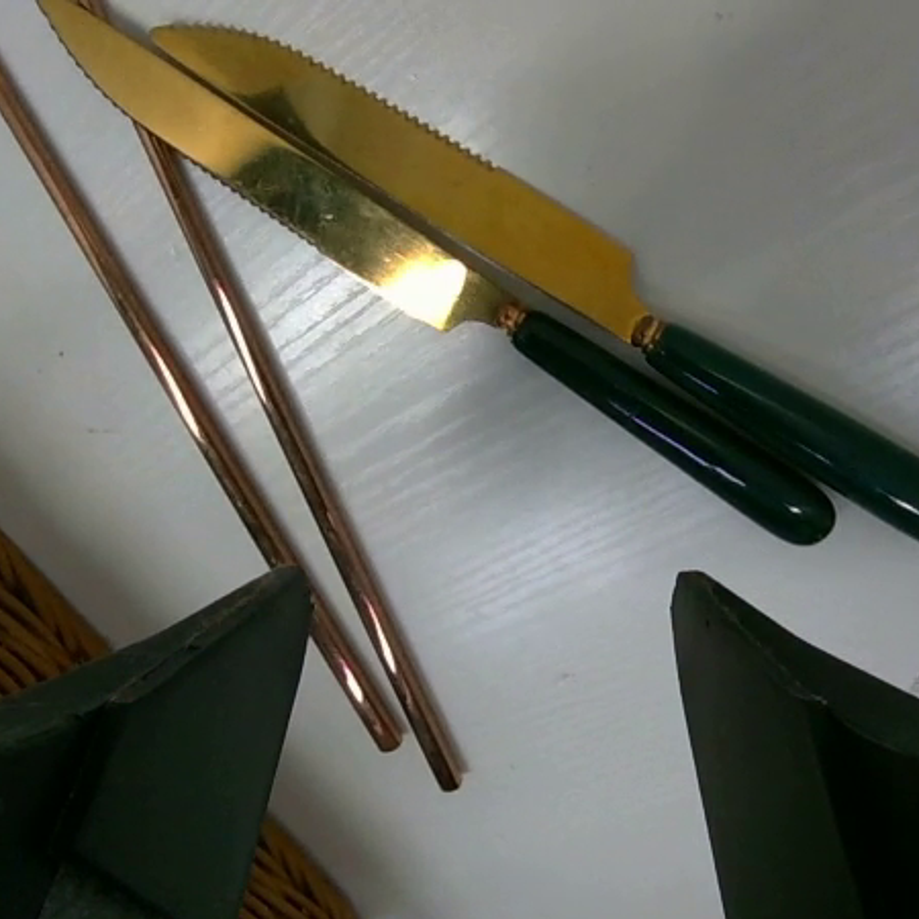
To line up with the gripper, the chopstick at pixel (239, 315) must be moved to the right in this image.
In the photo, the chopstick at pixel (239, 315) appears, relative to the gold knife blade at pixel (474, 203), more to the left.
